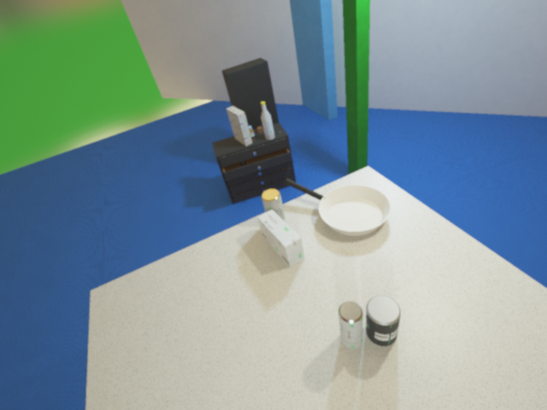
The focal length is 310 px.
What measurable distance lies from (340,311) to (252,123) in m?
2.411

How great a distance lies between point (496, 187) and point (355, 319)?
2285 millimetres

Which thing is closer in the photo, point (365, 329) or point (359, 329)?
point (359, 329)

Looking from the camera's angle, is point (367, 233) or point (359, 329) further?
point (367, 233)

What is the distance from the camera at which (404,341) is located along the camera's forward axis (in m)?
0.736

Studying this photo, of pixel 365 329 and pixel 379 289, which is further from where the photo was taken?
pixel 379 289

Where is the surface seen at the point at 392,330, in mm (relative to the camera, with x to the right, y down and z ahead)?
(266, 279, 684)

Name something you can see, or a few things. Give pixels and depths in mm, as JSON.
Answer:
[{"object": "box", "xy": [281, 237], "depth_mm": 932}, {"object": "can", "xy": [351, 325], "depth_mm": 664}, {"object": "pan", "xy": [350, 207], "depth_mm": 1109}]

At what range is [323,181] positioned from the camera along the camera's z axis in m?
2.776

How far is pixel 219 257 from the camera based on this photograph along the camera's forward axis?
1050 mm

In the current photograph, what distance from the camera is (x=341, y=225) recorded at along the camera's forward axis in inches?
41.50

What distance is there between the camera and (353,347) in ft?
2.402

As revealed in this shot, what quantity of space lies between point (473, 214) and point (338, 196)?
156.4 centimetres

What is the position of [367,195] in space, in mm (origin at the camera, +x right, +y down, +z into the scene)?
(343, -36, 1123)

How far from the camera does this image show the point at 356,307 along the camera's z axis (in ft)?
2.227

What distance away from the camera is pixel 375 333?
0.706 metres

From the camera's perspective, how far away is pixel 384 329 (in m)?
0.679

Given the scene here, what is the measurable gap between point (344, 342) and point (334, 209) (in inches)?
19.51
